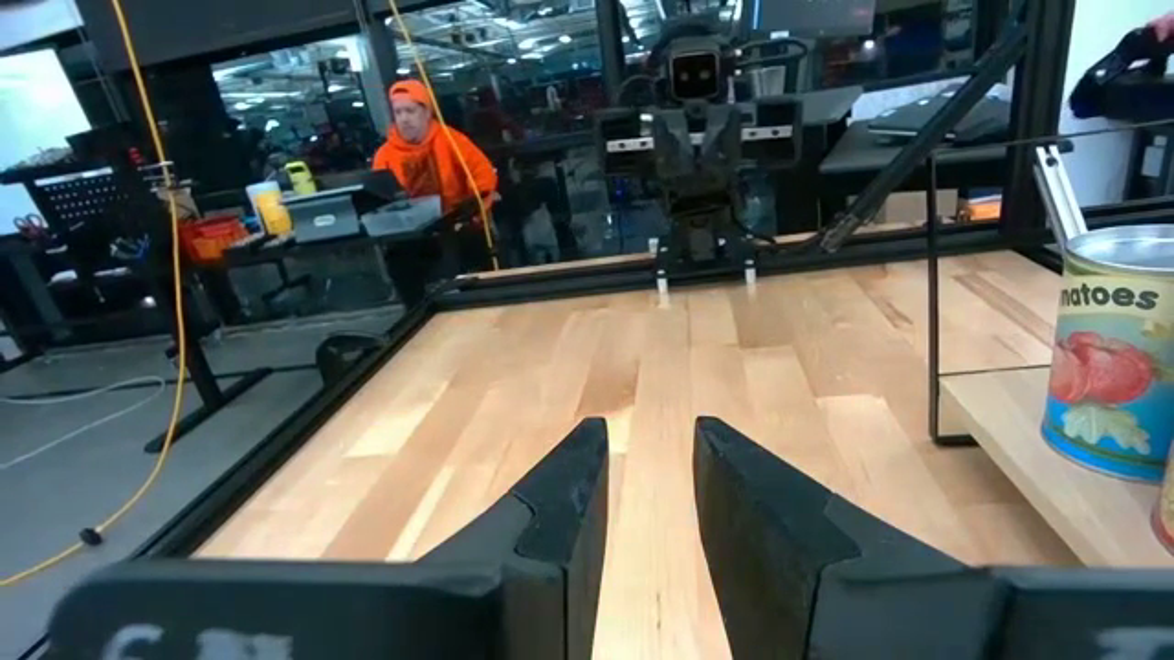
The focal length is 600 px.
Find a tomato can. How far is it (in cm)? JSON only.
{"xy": [1108, 367], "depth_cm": 25.0}
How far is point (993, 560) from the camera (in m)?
0.285
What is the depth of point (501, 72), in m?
3.321
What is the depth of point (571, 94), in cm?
334.9
